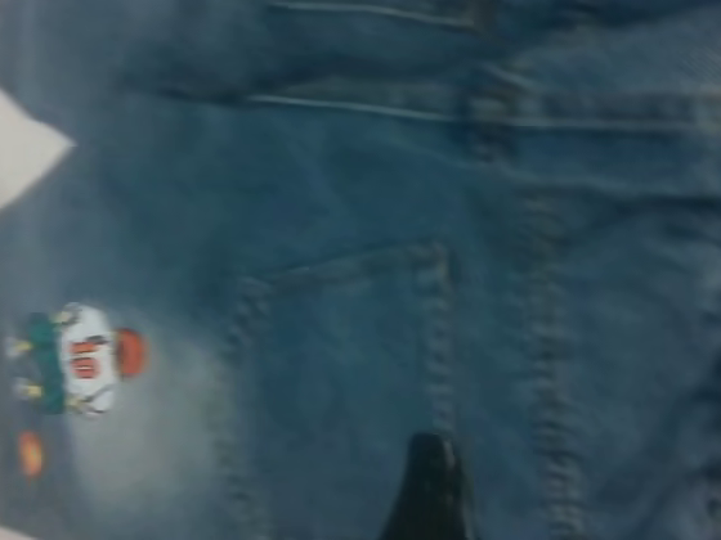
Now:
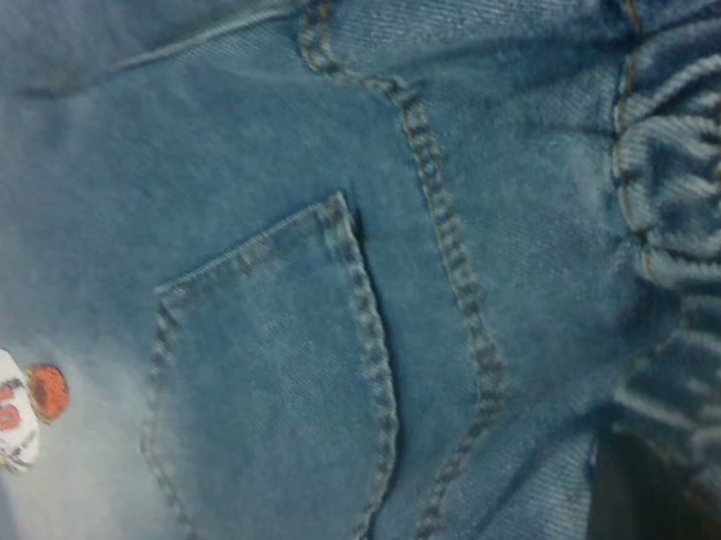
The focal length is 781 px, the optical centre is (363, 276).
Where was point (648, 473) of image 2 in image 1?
on the gripper
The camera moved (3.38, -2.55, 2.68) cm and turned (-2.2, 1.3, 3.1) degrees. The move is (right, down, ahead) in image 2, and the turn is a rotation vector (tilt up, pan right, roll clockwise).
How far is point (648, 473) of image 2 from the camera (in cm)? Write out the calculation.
Match in image 1: it moves with the camera, so can't triangulate
Estimated depth ~ 10.7 cm
